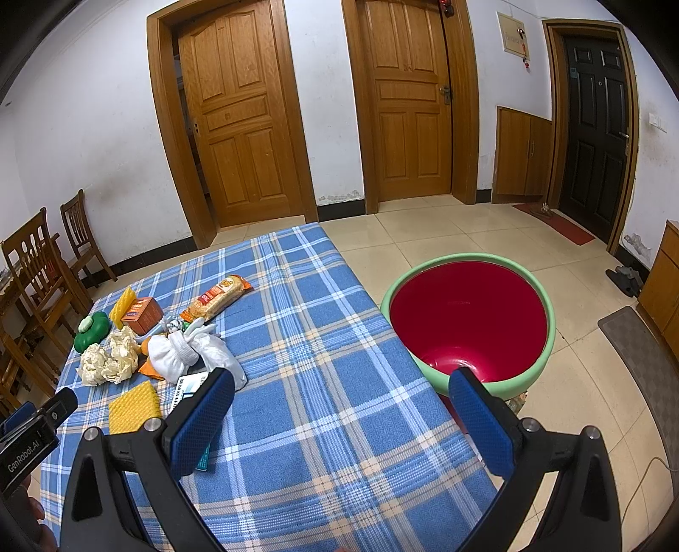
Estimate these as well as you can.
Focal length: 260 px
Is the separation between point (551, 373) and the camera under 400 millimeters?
no

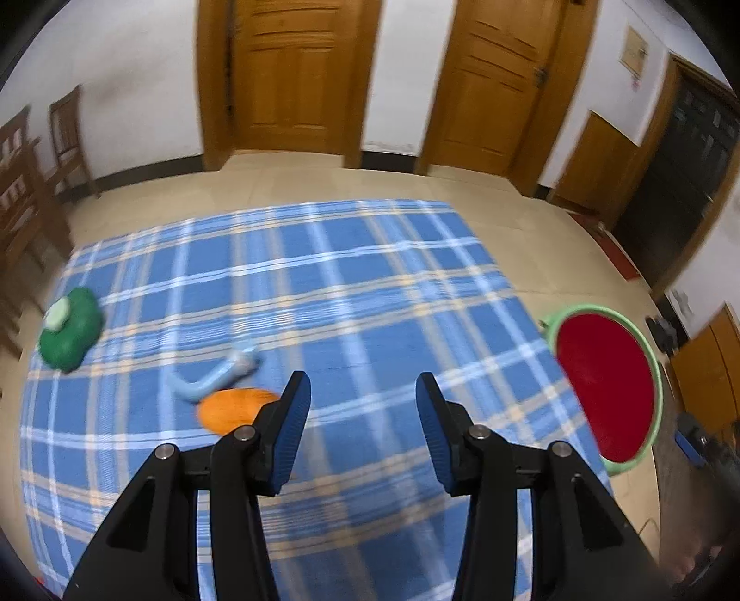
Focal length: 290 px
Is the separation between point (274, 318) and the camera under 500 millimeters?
yes

